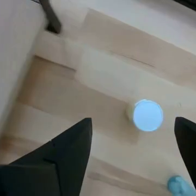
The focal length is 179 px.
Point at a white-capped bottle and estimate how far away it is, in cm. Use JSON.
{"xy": [148, 115], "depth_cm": 15.1}
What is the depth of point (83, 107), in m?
0.21
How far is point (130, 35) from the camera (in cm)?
21.7
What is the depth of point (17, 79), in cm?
15.8
